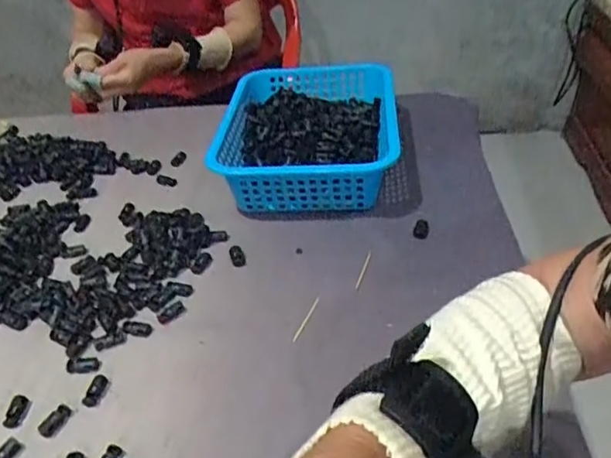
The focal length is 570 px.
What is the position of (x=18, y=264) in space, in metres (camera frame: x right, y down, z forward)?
(-0.317, 0.040, 0.633)

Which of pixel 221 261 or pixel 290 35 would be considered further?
pixel 290 35

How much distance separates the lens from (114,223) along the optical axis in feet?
2.294

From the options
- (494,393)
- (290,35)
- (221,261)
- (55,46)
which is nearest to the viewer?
(494,393)

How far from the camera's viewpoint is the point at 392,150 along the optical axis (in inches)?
24.78

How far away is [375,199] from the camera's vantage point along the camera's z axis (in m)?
0.673

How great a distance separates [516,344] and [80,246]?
534mm

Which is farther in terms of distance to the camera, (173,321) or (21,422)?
(173,321)

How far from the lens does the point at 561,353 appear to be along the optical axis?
0.282 meters

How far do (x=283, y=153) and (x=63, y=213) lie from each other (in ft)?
0.929

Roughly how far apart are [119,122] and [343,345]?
60.0 cm

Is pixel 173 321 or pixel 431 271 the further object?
pixel 431 271

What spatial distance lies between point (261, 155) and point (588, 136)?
1.709 metres

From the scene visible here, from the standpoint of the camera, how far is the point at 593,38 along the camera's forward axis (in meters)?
1.549

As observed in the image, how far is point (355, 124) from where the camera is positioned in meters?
0.759

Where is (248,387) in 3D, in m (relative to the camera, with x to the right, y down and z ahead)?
(-0.049, 0.138, 0.496)

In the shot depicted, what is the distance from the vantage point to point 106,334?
55.1 cm

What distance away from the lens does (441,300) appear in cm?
61.8

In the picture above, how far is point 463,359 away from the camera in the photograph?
256 mm

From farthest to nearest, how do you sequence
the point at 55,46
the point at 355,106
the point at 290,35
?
the point at 55,46 → the point at 290,35 → the point at 355,106

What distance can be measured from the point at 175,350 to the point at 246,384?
0.081 m

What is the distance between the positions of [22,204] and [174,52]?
37.4cm

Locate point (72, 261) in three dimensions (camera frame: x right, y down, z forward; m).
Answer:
(-0.263, 0.036, 0.648)
